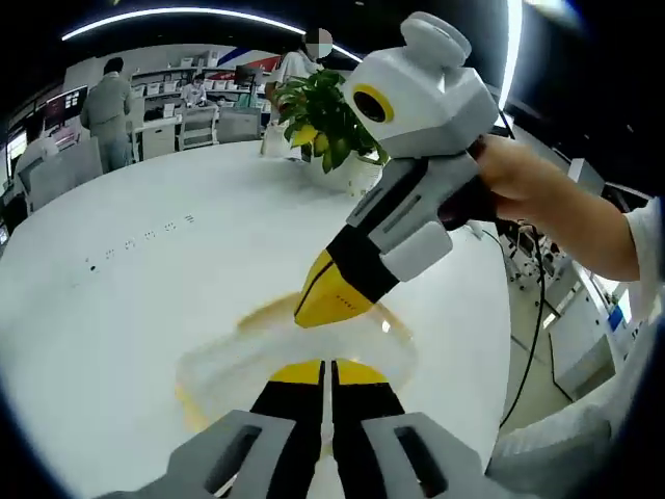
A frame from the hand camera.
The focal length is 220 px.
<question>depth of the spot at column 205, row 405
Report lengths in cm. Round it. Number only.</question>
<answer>14</answer>
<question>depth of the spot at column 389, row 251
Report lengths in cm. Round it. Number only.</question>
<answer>9</answer>
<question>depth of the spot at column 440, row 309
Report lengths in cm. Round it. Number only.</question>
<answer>31</answer>
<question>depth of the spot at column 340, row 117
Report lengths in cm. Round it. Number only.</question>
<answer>41</answer>
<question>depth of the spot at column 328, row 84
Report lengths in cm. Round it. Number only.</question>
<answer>39</answer>
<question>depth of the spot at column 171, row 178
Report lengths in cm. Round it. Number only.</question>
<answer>47</answer>
